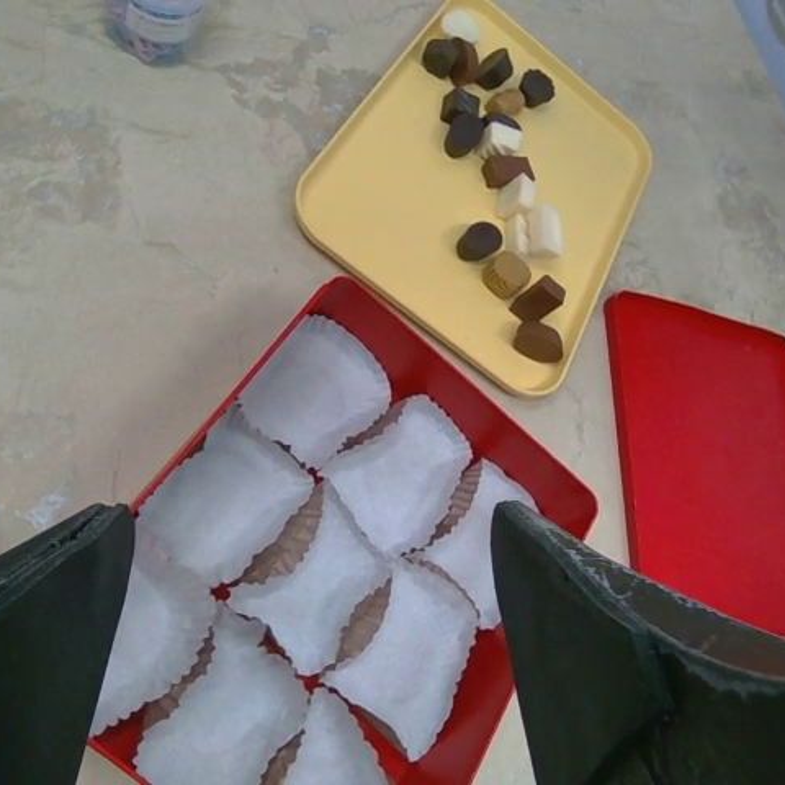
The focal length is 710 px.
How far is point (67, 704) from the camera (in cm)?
11.2
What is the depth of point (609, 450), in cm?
49.1
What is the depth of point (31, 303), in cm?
36.7
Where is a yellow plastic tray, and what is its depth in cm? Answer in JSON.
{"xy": [390, 197], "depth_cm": 48.2}
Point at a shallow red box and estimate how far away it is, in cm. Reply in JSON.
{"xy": [414, 363], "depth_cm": 39.7}
